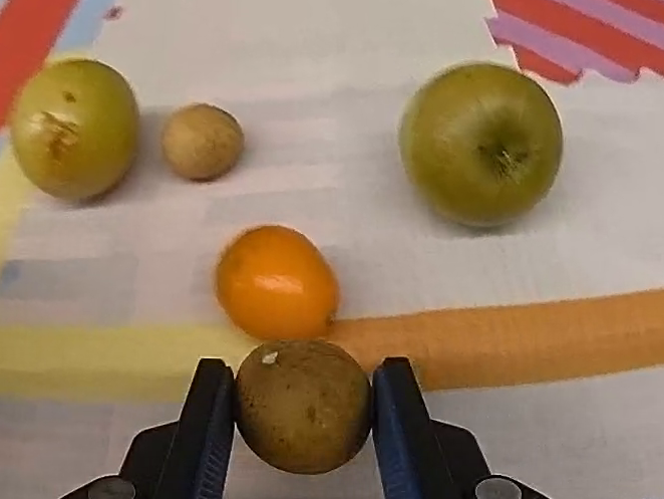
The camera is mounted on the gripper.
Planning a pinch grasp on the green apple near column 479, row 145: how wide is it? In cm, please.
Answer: Maybe 4.7 centimetres.
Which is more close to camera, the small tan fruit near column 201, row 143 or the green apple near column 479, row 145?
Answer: It looks like the green apple is nearer.
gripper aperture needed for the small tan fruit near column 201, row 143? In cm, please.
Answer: Close to 2.8 centimetres.
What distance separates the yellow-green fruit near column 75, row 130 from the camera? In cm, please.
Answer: Estimated at 18.5 centimetres.
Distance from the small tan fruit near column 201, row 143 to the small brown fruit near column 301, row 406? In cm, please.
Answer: About 11.7 centimetres apart.
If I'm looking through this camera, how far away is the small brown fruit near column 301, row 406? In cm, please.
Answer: It's roughly 10.4 centimetres from the lens.
